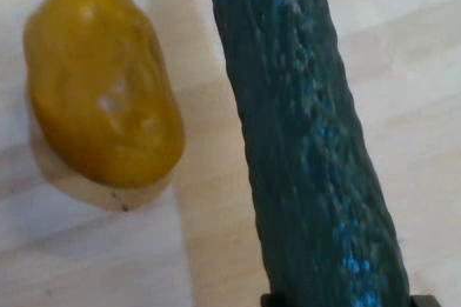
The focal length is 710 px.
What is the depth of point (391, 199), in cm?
31.9
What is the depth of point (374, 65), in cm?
34.4
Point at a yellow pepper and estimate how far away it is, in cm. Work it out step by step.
Pixel: (104, 84)
Opposite edges: (34, 115), (167, 72)
Span in pixels = √((167 − 34)² + (115 − 72)²) = 140 px
Actual span ≈ 5.7 cm
Distance = focal length × actual span / span in pixels = 710 × 5.7 / 140 = 28.9 cm
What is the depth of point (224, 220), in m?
0.316
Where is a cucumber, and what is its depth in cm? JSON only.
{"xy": [313, 165], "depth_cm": 16.9}
